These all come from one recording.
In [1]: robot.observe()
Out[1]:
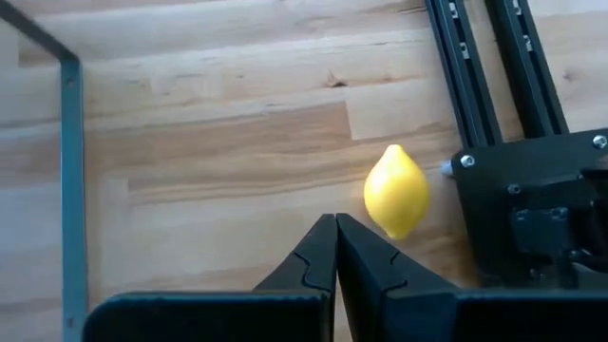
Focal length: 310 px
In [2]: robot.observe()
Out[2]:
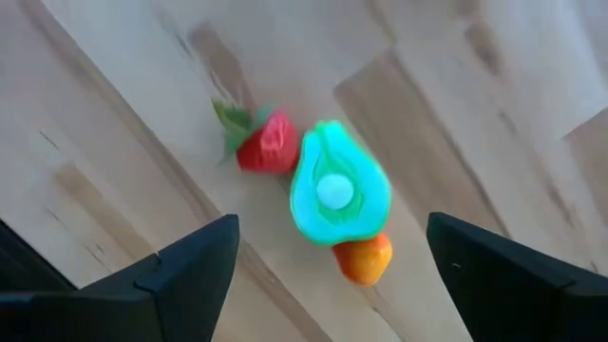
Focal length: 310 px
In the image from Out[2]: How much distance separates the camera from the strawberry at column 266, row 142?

About 5.4 inches from the camera.

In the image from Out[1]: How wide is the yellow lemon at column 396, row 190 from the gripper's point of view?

Something like 1.9 inches.

